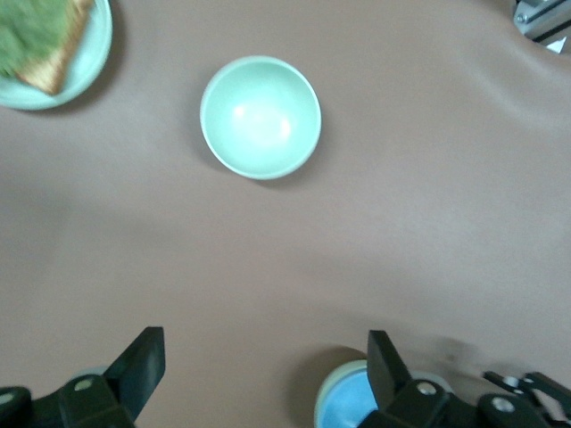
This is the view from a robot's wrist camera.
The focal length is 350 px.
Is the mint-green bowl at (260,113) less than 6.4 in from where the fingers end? No.
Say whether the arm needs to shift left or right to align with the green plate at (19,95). Left.
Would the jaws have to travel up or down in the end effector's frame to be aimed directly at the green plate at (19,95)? Up.
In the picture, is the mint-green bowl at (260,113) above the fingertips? Yes.
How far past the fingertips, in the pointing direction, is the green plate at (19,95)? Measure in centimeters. 26.0 cm.
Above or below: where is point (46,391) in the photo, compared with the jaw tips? Below.
